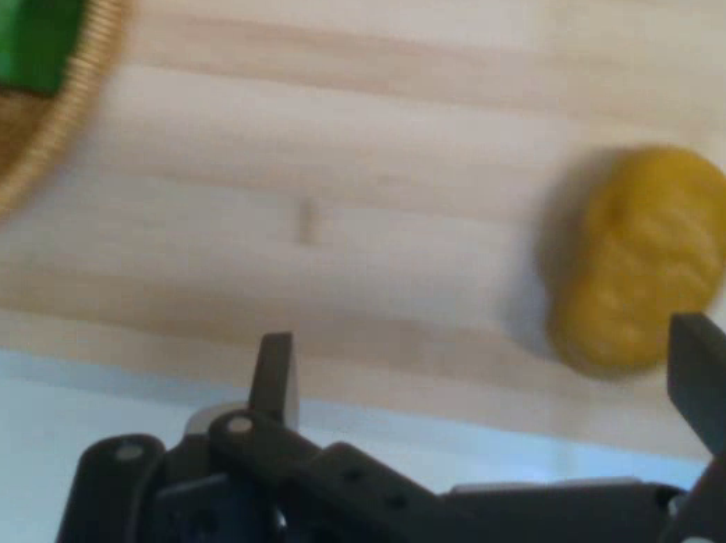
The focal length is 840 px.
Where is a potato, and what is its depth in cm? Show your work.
Location: (645, 259)
Opposite edges: (595, 376), (693, 152)
Size in the image = √((693 - 595)² + (376 - 152)²) = 244 px
Real size ≈ 9.0 cm
Distance = focal length · real size / size in the image = 840 · 9.0 / 244 = 31.0 cm
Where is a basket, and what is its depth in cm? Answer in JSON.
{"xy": [3, 180], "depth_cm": 34.3}
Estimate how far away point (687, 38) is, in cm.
33.1
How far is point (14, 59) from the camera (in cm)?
31.1
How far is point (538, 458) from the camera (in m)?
0.362
